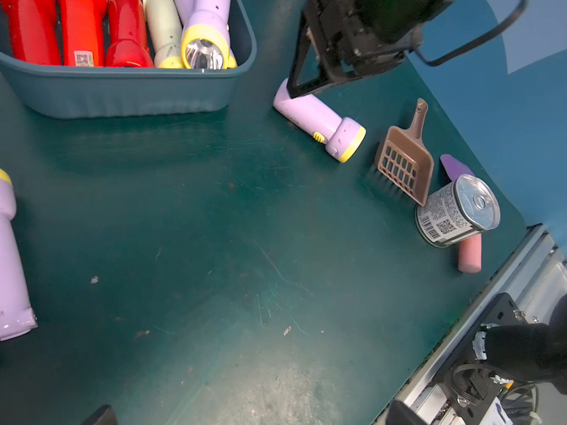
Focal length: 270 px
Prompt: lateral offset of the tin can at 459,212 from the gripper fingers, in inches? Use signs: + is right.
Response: 9.9

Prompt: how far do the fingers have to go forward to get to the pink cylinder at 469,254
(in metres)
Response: 0.260

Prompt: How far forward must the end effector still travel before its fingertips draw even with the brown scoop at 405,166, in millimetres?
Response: 330

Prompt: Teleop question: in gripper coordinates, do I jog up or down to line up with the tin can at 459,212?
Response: down

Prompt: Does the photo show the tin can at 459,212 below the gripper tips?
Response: no

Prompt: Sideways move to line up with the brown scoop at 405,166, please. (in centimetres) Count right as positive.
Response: 22.2

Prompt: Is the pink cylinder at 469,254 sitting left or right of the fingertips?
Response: right

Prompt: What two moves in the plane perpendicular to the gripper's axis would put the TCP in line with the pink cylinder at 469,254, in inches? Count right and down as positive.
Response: 11.8, 3.5

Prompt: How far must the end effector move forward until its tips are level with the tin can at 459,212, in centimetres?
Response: 24.4

